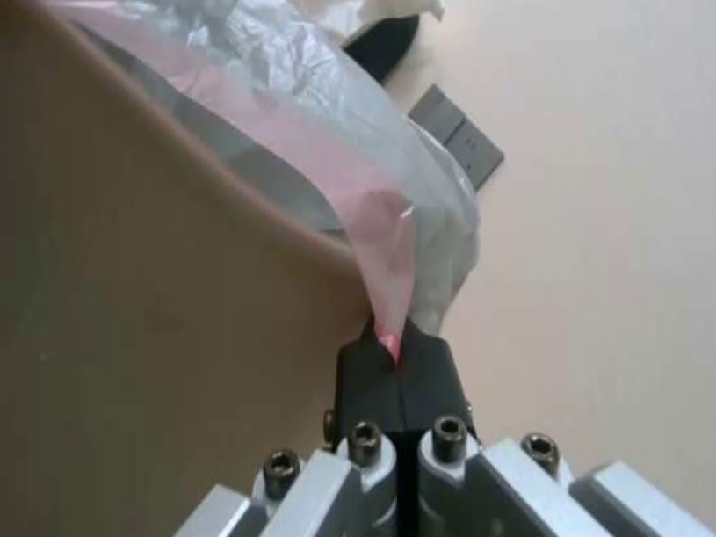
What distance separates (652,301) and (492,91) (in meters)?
0.353

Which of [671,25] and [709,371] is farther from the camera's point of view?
[671,25]

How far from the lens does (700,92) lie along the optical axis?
1.999 feet

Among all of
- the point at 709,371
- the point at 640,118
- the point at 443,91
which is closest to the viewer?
the point at 709,371

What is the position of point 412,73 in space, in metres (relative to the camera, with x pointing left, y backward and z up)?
(-0.103, -0.816, 0.276)

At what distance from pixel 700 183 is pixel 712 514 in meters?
0.320

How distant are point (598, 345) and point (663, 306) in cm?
8.7

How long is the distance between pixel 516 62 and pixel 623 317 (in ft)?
1.202

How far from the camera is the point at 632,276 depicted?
57.6 cm

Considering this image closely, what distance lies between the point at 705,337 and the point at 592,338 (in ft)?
0.410

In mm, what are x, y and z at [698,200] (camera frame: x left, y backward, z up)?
(-457, -571, 68)

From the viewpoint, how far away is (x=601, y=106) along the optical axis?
0.661 m

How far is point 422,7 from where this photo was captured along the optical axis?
75.6 centimetres

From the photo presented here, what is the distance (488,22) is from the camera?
30.79 inches

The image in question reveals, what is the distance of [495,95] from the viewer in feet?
2.412

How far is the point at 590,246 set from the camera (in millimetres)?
608

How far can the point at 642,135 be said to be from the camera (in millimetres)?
627

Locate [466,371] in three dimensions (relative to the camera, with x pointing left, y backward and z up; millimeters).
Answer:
(-160, -622, -113)

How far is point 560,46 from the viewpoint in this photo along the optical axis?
718 mm

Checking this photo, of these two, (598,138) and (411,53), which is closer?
(598,138)

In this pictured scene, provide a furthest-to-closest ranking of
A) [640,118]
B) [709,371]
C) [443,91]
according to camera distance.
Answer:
[443,91] → [640,118] → [709,371]

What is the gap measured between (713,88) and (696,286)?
0.740 feet
